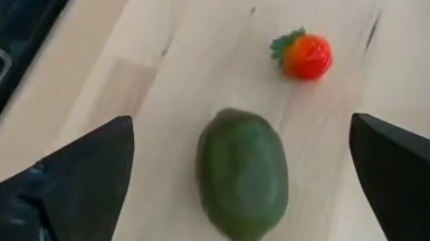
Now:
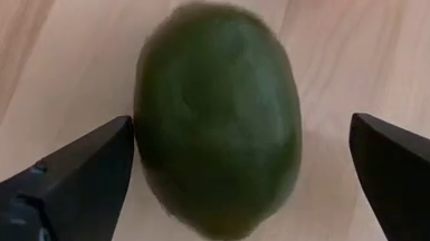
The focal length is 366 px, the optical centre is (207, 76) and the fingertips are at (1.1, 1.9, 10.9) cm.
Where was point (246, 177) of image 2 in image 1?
[256, 209]
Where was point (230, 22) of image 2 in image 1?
[249, 122]
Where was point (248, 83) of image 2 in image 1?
[259, 157]
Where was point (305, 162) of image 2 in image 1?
[291, 203]
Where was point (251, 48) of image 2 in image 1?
[261, 137]
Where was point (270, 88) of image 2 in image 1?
[271, 161]
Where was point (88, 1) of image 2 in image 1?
[164, 103]
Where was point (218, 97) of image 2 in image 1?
[243, 163]
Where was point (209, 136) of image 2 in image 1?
[238, 184]
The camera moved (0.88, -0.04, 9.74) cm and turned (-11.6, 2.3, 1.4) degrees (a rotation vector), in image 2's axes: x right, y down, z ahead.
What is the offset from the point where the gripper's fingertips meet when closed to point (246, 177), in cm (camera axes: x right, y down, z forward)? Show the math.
Match in image 1: (256, 209)
Lens distortion: small
With the camera's turn undone = (256, 209) rotated by (11.6, -2.3, -1.4) degrees = (241, 128)
Disparity in y = 128 − 177 = -49 px
Pixels from centre = 128 − 76 = 52 px
Depth = (focal length × move down − pixels from centre × move ahead) / disparity = (366 × (-0.04) − 52 × 9.74) / (-49) = (-14.64 − 506.48) / (-49) = -521.12 / (-49) = 10.6 cm
Right of the camera = (x − centre x) × depth / focal length = (246 − 207) × 10.6 / 366 = 1.1 cm
Down from the camera = (y − centre y) × depth / focal length = (177 − 76) × 10.6 / 366 = 2.9 cm
Offset = (right, down, depth) − fingertips = (1.1, 2.9, 10.6) − (1.1, 1.9, 10.9) = (0.0, 1.0, -0.3) cm
Would the fingertips close on that exact spot? yes
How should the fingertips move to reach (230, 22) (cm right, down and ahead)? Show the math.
Match in image 1: (249, 122)
Lens distortion: small
With the camera's turn undone = (249, 122) rotated by (11.6, -2.3, -1.4) degrees = (234, 47)
Disparity in y = 47 − 22 = 25 px
Pixels from centre = 47 − 76 = -29 px
Depth = (focal length × move down − pixels from centre × move ahead) / disparity = (366 × (-0.04) − (-29) × 9.74) / 25 = (-14.64 − (-282.46)) / 25 = 267.82 / 25 = 10.7 cm
Right of the camera = (x − centre x) × depth / focal length = (230 − 207) × 10.7 / 366 = 0.7 cm
Down from the camera = (y − centre y) × depth / focal length = (22 − 76) × 10.7 / 366 = -1.6 cm
Offset = (right, down, depth) − fingertips = (0.7, -1.6, 10.7) − (1.1, 1.9, 10.9) = (-0.4, -3.5, -0.2) cm
Would the fingertips close on that exact spot? no
